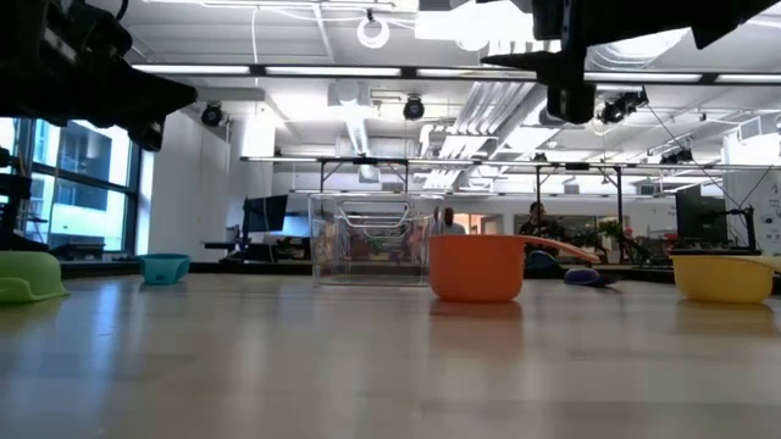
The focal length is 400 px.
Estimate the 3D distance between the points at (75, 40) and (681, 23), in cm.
54.6
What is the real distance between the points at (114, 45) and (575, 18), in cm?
44.8
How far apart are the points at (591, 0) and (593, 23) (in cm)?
1.9
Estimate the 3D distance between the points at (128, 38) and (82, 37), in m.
0.05
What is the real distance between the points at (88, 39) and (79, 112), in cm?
7.2
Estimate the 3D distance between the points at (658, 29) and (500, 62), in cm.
13.1
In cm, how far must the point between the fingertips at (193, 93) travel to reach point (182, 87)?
1.1
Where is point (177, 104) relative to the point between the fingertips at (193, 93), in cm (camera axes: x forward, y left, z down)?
-0.2, 1.5, 1.1
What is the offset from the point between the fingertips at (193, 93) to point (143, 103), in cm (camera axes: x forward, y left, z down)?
-2.1, 3.7, 1.6
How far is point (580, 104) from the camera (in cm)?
35.0
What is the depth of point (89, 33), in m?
0.38
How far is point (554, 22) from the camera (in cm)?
39.3
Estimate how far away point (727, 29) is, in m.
0.33
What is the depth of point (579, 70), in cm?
36.2
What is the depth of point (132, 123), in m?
0.40
